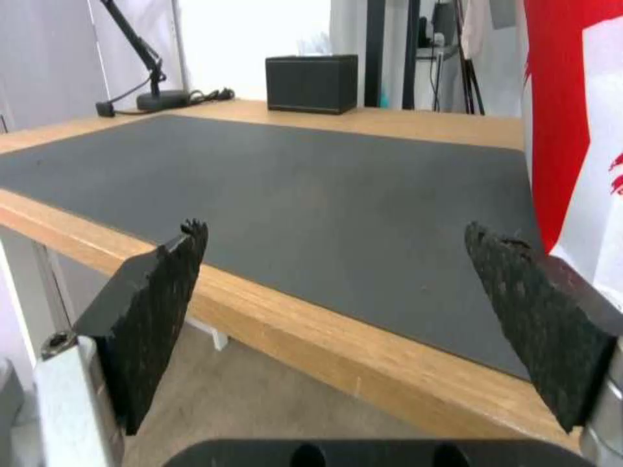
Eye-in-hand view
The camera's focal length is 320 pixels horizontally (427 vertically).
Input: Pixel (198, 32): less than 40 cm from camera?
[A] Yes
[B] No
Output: [B]
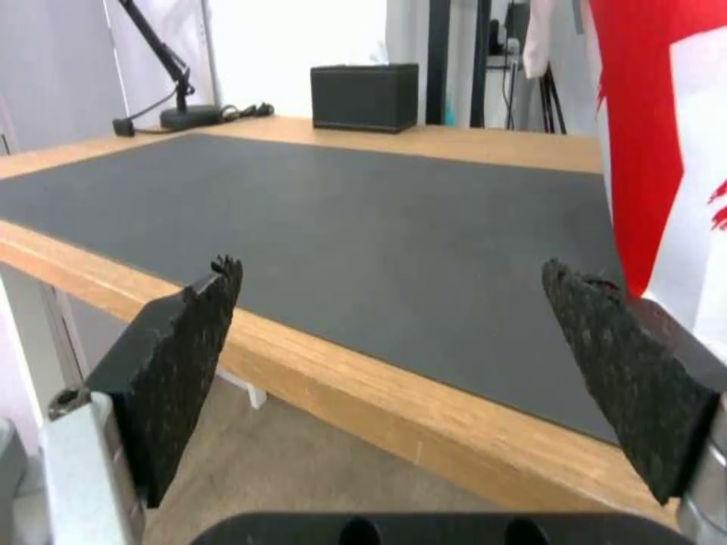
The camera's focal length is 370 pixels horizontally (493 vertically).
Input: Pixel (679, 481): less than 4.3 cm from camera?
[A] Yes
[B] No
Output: [B]
